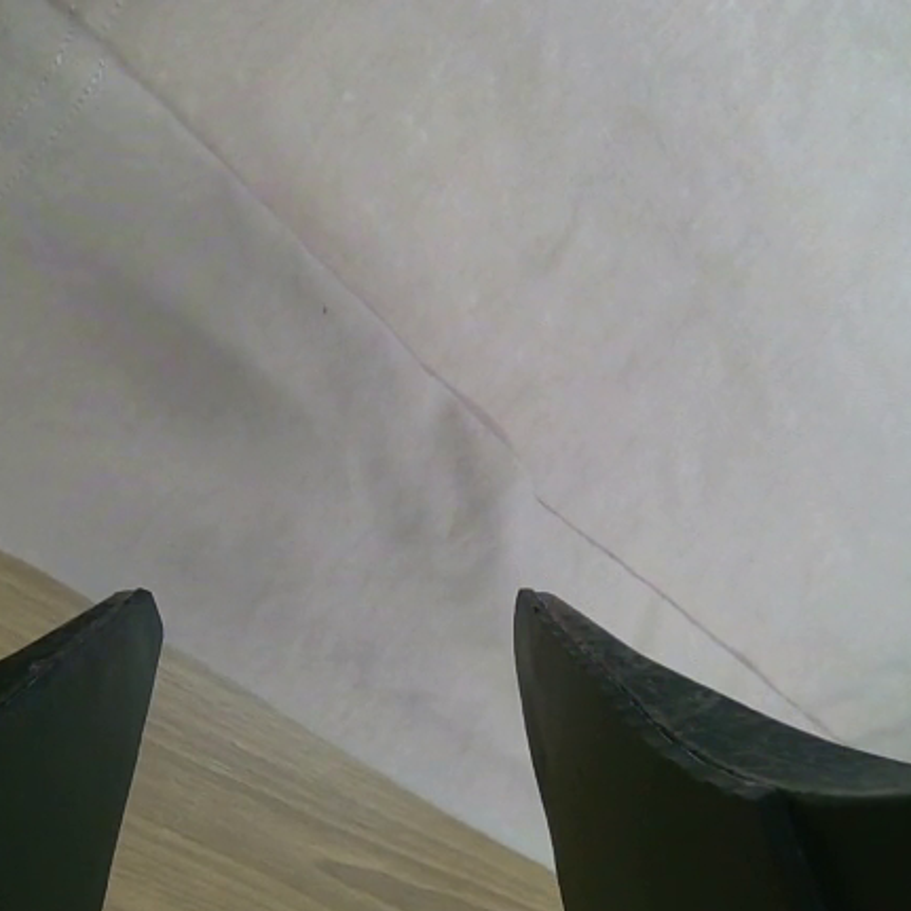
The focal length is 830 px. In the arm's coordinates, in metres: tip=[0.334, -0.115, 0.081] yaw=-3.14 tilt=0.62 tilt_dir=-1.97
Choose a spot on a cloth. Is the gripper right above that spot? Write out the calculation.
Cloth: at (335, 322)
Where the gripper would land: (273, 503)
Offset right in the picture ≈ 0.017 m
Offset up in the picture ≈ 0.045 m
Picture right, in the arm's axes = (cos(yaw), sin(yaw)) = (cos(-3.14), sin(-3.14)) = (-1.000, -0.002)
Picture up, in the arm's axes = (-sin(yaw), cos(yaw)) = (0.002, -1.000)
Move = offset right × picture right + offset up × picture up = 0.017 × (-1.000, -0.002) + 0.045 × (0.002, -1.000) = (-0.017, -0.045) m
Target = tip + move = (0.334, -0.115) + (-0.017, -0.045) = (0.317, -0.160) m
Distance to move = √((-0.017)² + (-0.045)²) = 0.048 m
Lined up (within 0.02 m)? 0.048 ≥ 0.02, so no
